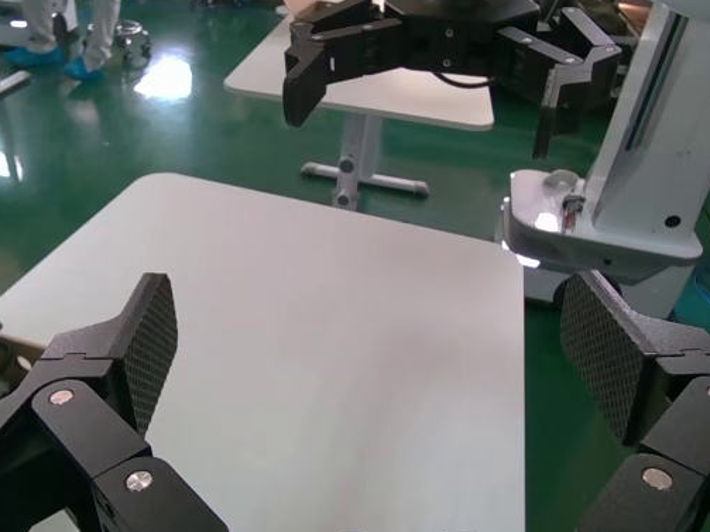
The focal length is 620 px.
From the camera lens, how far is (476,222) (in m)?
2.491

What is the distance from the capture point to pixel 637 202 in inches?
73.65

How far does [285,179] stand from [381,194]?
1.342ft

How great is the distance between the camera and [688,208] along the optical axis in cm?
185.3

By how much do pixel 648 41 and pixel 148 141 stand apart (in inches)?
76.66

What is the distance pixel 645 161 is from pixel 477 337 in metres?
1.331

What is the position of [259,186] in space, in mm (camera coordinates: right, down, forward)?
(-384, -315, 2426)

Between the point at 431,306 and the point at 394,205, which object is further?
the point at 394,205

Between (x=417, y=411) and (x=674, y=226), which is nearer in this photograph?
(x=417, y=411)

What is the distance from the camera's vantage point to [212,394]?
607mm

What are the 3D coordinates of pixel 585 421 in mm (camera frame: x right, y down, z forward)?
(650, 440, 1780)

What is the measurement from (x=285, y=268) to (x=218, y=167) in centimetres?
184.8

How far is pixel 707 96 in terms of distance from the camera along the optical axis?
1662 millimetres

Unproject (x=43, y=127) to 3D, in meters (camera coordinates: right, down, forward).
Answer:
(-1.379, -0.611, 2.626)

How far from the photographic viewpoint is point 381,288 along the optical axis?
2.563 ft

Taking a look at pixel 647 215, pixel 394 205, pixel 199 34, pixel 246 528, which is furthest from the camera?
pixel 199 34

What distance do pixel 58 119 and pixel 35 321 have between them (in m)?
2.398

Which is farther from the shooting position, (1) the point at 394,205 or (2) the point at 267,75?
(1) the point at 394,205

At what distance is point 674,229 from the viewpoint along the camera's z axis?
190.4 centimetres

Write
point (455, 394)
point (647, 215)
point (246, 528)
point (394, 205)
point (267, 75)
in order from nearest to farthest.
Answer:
point (246, 528) → point (455, 394) → point (267, 75) → point (647, 215) → point (394, 205)

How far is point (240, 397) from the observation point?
609 millimetres

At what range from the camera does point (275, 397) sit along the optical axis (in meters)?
0.615

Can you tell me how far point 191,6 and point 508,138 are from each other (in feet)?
9.203
